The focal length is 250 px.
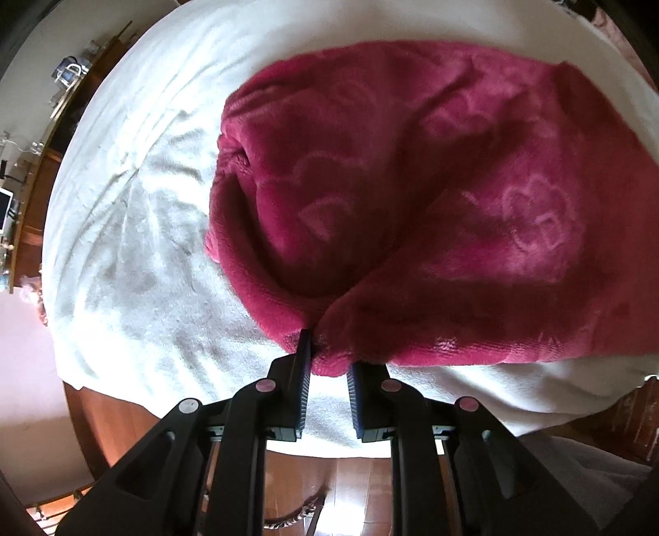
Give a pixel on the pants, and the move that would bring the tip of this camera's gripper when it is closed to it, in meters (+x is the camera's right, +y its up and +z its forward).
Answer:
[412, 198], offset (0.047, 0.076, 0.002)

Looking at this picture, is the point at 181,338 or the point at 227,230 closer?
the point at 227,230

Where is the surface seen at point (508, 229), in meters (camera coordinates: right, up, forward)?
(0.100, 0.024, 0.114)

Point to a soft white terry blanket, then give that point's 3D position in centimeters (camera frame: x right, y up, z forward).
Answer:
(144, 248), at (-19.4, 2.6, 21.9)

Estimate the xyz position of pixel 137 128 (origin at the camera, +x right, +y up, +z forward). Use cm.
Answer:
(-26.1, 19.8, 23.4)

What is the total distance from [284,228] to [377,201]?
49 millimetres

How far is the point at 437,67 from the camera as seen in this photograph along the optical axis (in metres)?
0.13

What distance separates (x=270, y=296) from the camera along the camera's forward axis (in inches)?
4.60

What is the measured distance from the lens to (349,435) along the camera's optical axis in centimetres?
17.0

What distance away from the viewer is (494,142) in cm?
11.9

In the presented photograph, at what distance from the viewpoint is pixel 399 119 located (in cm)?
13.5

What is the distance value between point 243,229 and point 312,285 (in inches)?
1.87

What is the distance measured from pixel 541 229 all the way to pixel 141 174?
0.39 metres

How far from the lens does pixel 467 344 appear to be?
10.1 centimetres

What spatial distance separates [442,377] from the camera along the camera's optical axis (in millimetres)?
154

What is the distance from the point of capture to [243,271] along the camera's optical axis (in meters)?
0.12

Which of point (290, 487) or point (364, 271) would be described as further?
point (290, 487)

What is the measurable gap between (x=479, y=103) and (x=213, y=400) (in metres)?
0.32

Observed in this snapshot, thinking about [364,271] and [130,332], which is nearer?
[364,271]
